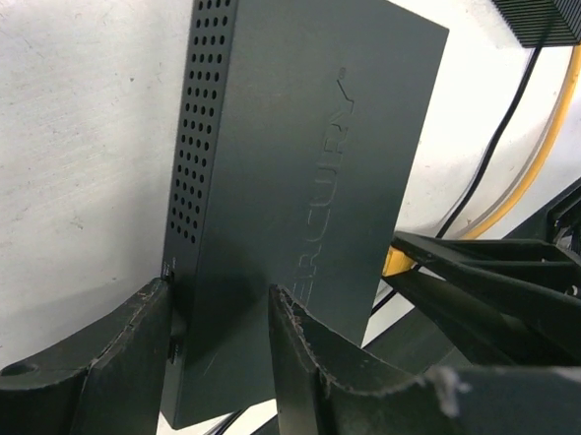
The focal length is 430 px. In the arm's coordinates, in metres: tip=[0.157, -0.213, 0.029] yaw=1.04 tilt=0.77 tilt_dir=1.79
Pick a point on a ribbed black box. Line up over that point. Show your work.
Ribbed black box: pixel (548, 22)
Spot straight below the gripper: (220, 289)
Gap right in the picture ≈ 0.193 m
Gap up in the picture ≈ 0.094 m
Picture right, in the arm's axes = (cos(yaw), sin(yaw)) = (cos(1.04), sin(1.04)) = (0.506, 0.862)
Picture up, in the arm's axes = (-sin(yaw), cos(yaw)) = (-0.862, 0.506)
Move = gap right × picture right + gap up × picture up = 0.193 × (0.506, 0.862) + 0.094 × (-0.862, 0.506) = (0.017, 0.214) m
Goal = tip + move = (0.157, -0.213) + (0.017, 0.214) = (0.174, 0.001) m
Distance to move = √(0.017² + 0.214²) = 0.215 m
Lined up before the move (within 0.02 m)? 0.215 ≥ 0.02, so no
